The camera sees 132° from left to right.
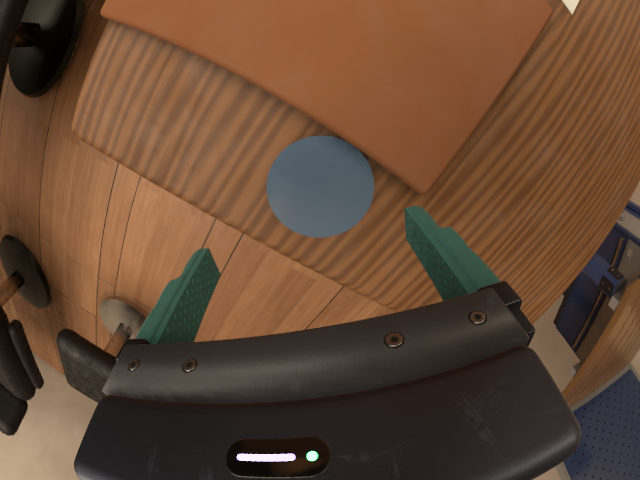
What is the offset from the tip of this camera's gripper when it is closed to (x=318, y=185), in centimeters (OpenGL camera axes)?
(0.6, 4.2, -4.7)

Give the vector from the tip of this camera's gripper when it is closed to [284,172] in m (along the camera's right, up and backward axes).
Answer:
(-0.018, 0.050, -0.042)

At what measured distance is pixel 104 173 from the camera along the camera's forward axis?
0.955 meters

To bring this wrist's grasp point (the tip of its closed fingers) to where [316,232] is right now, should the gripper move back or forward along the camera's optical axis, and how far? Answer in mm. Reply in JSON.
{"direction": "forward", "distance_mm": 66}

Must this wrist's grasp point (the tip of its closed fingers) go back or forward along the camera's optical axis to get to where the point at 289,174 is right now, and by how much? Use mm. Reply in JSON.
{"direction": "forward", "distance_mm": 43}

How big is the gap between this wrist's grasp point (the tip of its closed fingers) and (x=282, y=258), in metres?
1.058

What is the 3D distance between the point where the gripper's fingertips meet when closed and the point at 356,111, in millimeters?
91

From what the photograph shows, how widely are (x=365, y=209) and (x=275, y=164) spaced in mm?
76

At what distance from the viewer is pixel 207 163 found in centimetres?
18.9

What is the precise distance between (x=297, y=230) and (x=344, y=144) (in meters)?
0.075

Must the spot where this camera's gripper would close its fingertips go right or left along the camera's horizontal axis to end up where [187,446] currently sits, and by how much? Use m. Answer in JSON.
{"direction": "left", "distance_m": 0.019}

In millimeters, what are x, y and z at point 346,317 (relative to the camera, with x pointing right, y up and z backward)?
(136, -398, -1382)

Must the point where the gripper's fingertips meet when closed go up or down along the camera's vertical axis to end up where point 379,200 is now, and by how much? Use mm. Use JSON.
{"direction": "up", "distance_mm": 32}

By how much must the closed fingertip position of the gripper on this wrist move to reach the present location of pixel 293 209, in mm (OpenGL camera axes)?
(-13, 25, -56)

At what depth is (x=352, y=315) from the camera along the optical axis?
1377mm

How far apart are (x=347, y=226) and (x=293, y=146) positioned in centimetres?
7.5

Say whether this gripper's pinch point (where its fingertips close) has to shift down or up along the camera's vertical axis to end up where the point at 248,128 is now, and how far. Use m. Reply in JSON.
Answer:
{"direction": "up", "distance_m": 0.080}

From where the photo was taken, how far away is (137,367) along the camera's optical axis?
6.0 cm

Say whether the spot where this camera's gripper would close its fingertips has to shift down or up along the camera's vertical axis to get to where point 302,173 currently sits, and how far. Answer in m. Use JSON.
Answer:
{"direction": "up", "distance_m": 0.050}

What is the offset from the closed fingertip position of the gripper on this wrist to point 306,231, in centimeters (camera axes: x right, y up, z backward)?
(-0.3, 0.8, -6.5)
